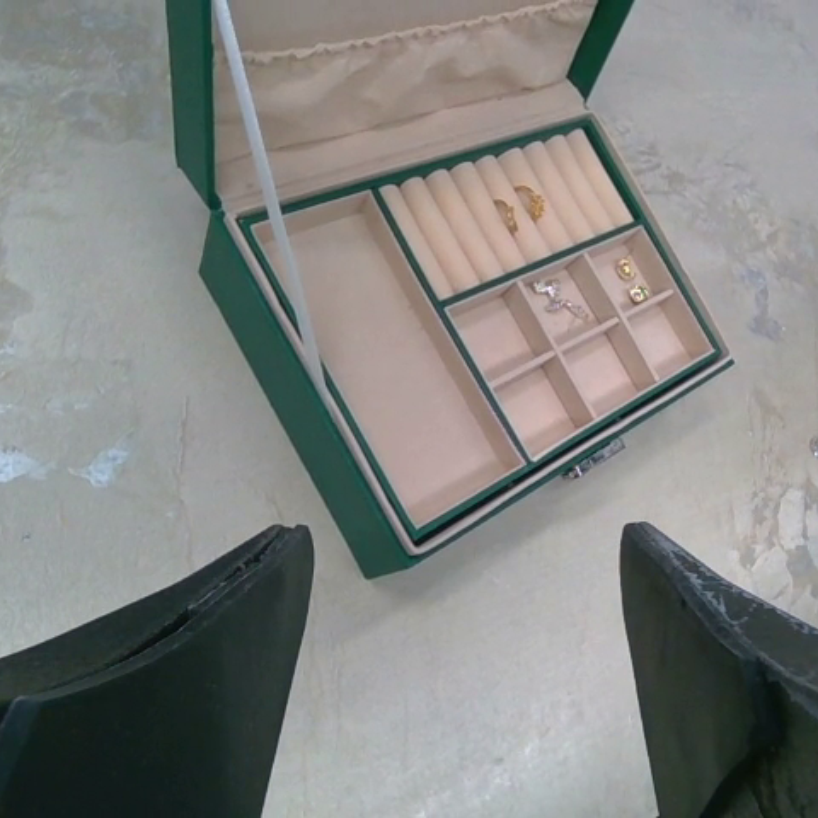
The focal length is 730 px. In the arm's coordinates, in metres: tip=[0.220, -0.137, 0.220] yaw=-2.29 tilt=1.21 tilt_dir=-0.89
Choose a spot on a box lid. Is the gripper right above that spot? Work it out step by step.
Box lid: at (357, 67)
Where the gripper would land: (281, 614)
Error right in the picture ~ -0.009 m, after correcting for the viewing angle (in raw pixels, the point is right of the landing spot)
Error up in the picture ~ 0.215 m
Picture right, in the arm's axes = (cos(yaw), sin(yaw)) = (cos(-2.29), sin(-2.29)) = (-0.659, -0.752)
Picture up, in the arm's axes = (-sin(yaw), cos(yaw)) = (0.752, -0.659)
Move = error right * picture right + error up * picture up = -0.009 * (-0.659, -0.752) + 0.215 * (0.752, -0.659) = (0.168, -0.135) m
Goal = tip + move = (0.220, -0.137) + (0.168, -0.135) = (0.388, -0.272) m
Distance to move = sqrt(0.168**2 + (-0.135)**2) = 0.216 m
Lined up (within 0.02 m)? 0.216 >= 0.02, so no
